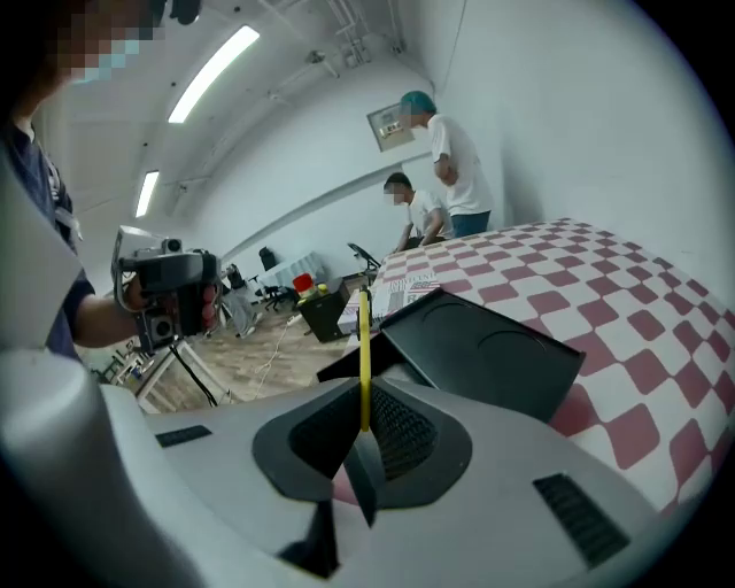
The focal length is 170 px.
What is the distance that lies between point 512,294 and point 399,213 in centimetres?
240.1

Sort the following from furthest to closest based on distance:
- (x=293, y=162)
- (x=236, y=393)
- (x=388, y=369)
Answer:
(x=293, y=162), (x=236, y=393), (x=388, y=369)

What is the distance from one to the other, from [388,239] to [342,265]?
96.1 cm

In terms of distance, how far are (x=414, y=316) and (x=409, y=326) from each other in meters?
0.02

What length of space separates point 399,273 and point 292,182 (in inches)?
107.08

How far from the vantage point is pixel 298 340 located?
2.04m

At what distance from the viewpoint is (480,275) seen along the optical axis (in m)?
0.43

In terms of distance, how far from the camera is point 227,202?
2.67 meters

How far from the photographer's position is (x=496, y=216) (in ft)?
4.53

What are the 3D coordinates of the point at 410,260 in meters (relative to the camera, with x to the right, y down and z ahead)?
(0.186, -0.139, 0.724)

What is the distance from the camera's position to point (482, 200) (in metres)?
0.85

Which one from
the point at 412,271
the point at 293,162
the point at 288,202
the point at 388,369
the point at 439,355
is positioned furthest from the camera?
the point at 288,202

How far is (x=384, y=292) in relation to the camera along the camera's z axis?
0.47 meters

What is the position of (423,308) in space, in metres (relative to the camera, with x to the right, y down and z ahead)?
(0.096, 0.027, 0.289)

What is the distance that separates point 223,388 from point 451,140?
3.01 metres

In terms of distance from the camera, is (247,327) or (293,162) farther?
(247,327)

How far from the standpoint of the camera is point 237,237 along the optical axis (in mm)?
3085

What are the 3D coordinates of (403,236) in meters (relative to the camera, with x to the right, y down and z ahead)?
(0.395, -0.614, 1.808)

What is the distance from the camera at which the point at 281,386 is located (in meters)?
1.44

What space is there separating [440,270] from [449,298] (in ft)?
0.94

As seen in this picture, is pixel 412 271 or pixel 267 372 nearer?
pixel 412 271

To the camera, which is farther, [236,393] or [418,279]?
[236,393]

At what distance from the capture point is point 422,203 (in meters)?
1.40
